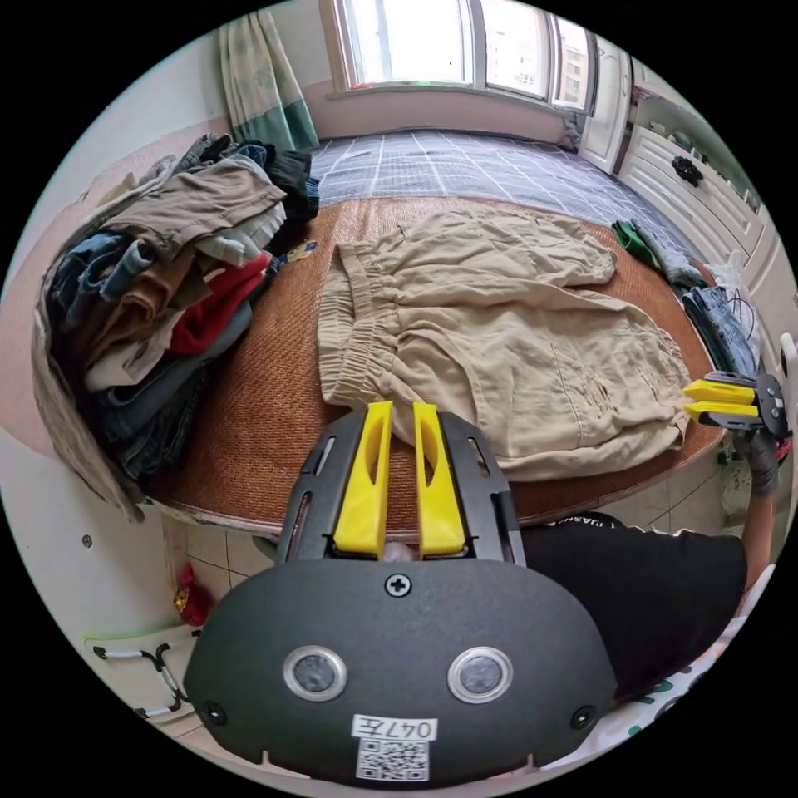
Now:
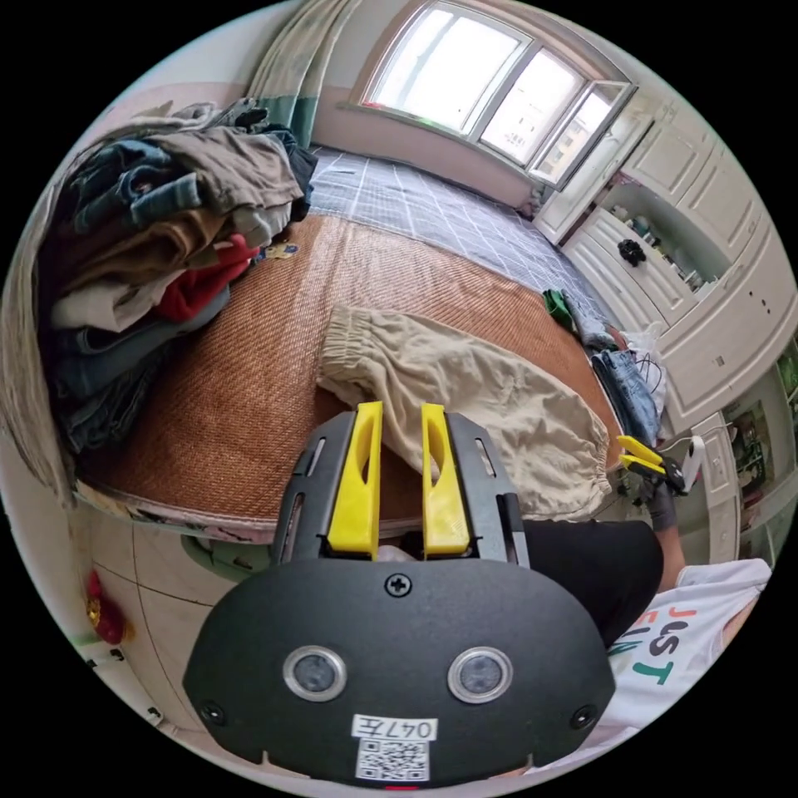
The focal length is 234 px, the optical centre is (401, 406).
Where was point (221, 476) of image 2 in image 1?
[256, 486]
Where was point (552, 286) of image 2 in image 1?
[619, 217]
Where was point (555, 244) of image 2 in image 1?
[610, 173]
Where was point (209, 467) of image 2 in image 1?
[246, 478]
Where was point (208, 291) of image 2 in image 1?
[218, 318]
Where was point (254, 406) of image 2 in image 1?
[280, 415]
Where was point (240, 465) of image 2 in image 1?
[272, 475]
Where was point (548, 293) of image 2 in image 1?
[617, 226]
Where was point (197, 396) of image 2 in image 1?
[233, 413]
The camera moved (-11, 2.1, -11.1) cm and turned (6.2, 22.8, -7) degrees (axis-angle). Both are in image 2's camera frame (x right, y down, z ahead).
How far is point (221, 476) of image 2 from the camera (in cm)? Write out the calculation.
Same point in image 1: (256, 486)
Lens distortion: too large to triangulate
Estimated depth ≈ 35.4 cm
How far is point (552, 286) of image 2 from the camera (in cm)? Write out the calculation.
Same point in image 1: (619, 217)
Lens distortion: too large to triangulate
Estimated depth ≈ 173.4 cm
